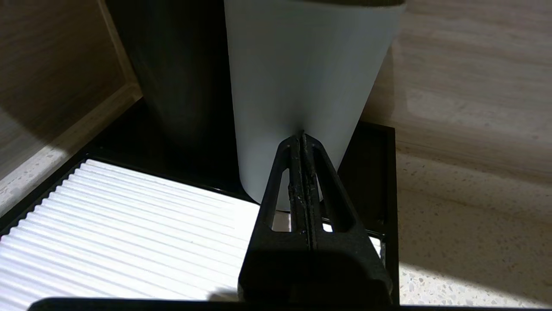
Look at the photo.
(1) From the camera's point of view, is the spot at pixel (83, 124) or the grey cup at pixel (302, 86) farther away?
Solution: spot at pixel (83, 124)
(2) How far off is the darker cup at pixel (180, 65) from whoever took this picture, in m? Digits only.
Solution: 0.142
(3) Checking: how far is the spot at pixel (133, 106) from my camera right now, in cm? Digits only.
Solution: 23.1
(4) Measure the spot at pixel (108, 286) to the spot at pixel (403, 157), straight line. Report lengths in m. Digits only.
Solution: 0.234
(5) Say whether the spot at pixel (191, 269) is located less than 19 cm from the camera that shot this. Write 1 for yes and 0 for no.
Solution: 1
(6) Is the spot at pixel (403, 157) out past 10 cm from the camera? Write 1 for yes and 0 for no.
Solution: 1
